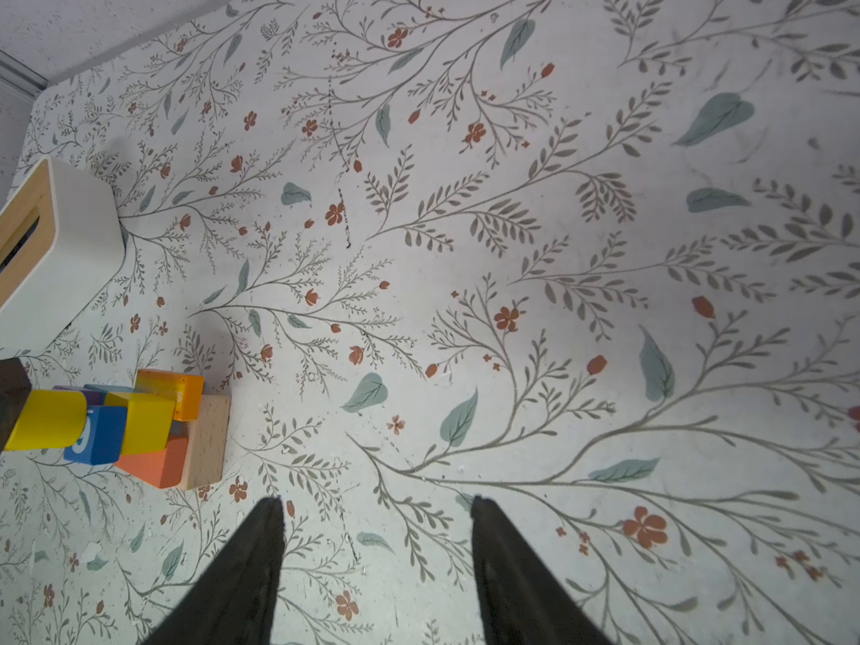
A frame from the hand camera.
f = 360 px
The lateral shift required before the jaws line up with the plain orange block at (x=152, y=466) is fifteen centimetres left.
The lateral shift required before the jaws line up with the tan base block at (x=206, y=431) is twelve centimetres left.
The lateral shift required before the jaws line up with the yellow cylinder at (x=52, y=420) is seventeen centimetres left.
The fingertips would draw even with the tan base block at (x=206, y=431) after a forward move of fourteen centimetres.
